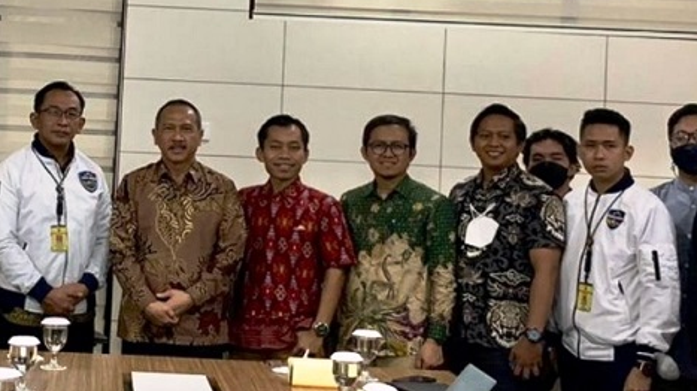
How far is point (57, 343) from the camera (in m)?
3.070
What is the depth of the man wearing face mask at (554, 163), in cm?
502.3
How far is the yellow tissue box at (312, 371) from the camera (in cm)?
307.4
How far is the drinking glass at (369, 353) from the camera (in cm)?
309.2
